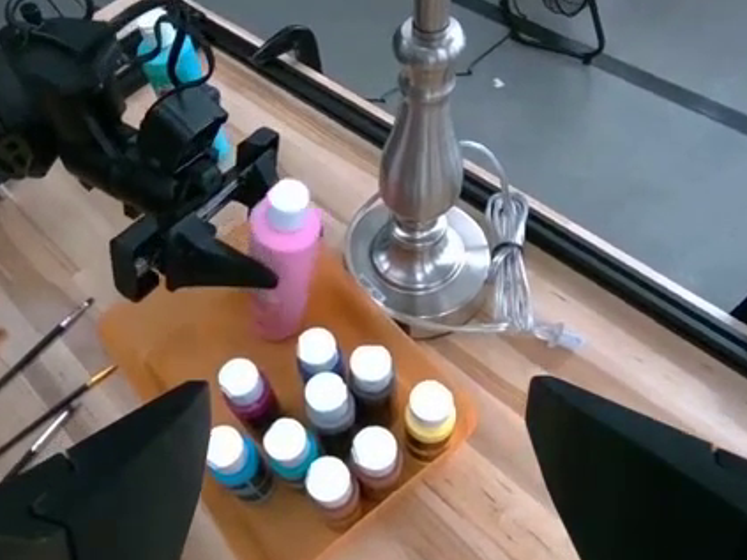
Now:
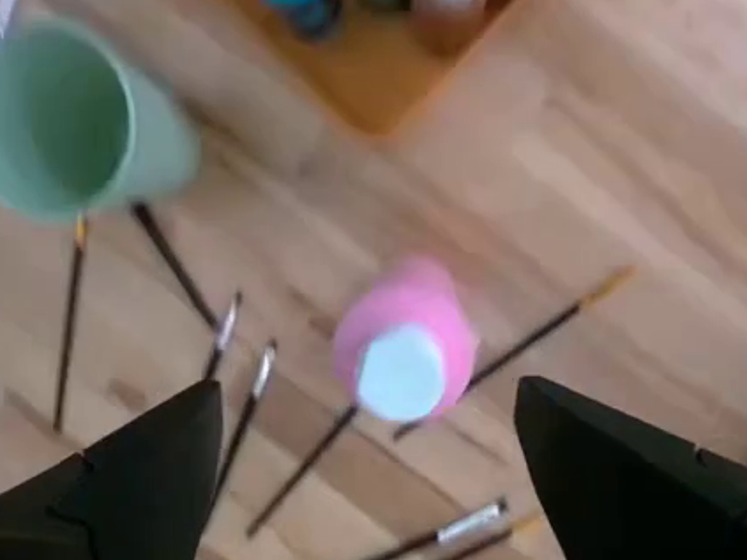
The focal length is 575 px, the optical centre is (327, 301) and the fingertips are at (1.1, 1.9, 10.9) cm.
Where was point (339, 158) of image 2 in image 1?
out of view
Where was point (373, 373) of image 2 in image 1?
out of view
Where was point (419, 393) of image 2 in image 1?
out of view
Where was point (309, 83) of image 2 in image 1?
[241, 532]
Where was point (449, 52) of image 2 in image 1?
[339, 527]
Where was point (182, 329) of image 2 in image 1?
out of view
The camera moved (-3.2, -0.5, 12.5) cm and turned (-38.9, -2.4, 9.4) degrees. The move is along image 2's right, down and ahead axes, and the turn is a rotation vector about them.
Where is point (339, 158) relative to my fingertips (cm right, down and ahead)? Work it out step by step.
In image 1: out of view, so can't triangulate
Depth ≈ 32.4 cm
Right of the camera = (x - centre x) · depth / focal length = (339 - 327) · 32.4 / 575 = 0.7 cm
Down from the camera = (y - centre y) · depth / focal length = (158 - 301) · 32.4 / 575 = -8.1 cm
From the fingertips = (right, down, depth) - fingertips = (0.7, -8.1, 32.4) - (1.1, 1.9, 10.9) = (-0.4, -10.0, 21.5) cm
If I closed now, would that point be between the fingertips? no
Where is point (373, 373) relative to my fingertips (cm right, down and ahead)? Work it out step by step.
In image 1: out of view, so can't triangulate
Depth ≈ 17.3 cm
Right of the camera = (x - centre x) · depth / focal length = (373 - 327) · 17.3 / 575 = 1.4 cm
Down from the camera = (y - centre y) · depth / focal length = (373 - 301) · 17.3 / 575 = 2.2 cm
From the fingertips = (right, down, depth) - fingertips = (1.4, 2.2, 17.3) - (1.1, 1.9, 10.9) = (0.3, 0.3, 6.4) cm
If I closed now, would that point be between the fingertips? no
